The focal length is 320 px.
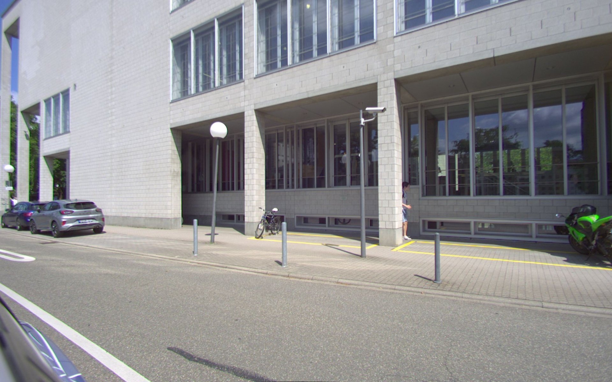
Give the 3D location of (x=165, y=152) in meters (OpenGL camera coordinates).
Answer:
(-6.53, 1.76, -15.29)

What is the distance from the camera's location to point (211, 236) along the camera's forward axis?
1273 cm

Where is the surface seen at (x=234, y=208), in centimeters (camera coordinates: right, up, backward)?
(-339, -94, -1618)

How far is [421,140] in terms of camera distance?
11.2 m

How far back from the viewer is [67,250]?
34.0ft

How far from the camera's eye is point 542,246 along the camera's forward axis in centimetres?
889

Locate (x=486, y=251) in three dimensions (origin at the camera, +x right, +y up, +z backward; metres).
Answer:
(4.78, -1.54, -8.20)

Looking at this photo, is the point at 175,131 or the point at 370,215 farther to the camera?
the point at 175,131

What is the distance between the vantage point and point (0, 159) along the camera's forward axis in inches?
1382

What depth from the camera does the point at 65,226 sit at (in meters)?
12.9

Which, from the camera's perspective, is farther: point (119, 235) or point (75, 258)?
point (119, 235)

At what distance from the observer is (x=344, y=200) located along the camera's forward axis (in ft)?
41.9

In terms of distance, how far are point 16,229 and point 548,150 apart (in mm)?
33855

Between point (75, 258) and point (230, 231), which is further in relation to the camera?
point (230, 231)

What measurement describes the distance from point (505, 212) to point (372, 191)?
428cm

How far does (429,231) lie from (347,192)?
130 inches

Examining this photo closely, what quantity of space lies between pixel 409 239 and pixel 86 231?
42.8 feet

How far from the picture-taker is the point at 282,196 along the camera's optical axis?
47.4 ft

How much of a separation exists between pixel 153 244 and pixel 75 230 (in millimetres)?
4748

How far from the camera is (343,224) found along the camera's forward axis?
13380mm

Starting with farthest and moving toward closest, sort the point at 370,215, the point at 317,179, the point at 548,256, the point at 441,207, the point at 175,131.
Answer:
the point at 175,131
the point at 317,179
the point at 370,215
the point at 441,207
the point at 548,256

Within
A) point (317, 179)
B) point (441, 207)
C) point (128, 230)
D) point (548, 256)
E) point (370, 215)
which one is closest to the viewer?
point (548, 256)

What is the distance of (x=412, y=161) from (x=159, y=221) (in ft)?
38.9
